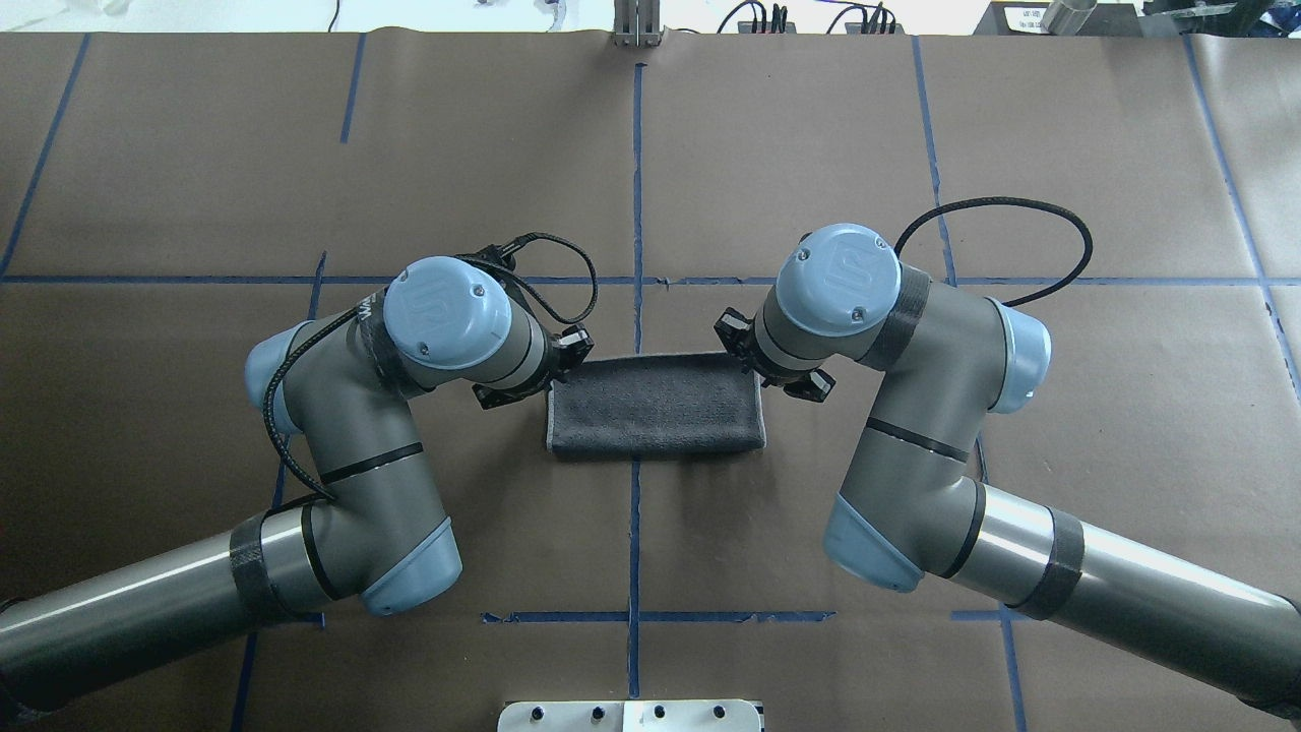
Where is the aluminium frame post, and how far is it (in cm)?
(636, 23), 99.2 cm
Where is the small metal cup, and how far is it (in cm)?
(1062, 17), 107.6 cm
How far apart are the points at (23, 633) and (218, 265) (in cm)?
55.0
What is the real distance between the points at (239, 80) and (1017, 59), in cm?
111.0
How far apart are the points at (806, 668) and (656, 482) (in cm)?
25.0
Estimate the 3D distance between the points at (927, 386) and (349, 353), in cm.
40.6
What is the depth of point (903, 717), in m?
0.725
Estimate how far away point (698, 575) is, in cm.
77.1
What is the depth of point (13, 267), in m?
0.893
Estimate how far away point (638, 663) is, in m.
0.739
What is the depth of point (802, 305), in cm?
48.9
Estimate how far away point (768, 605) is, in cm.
76.1
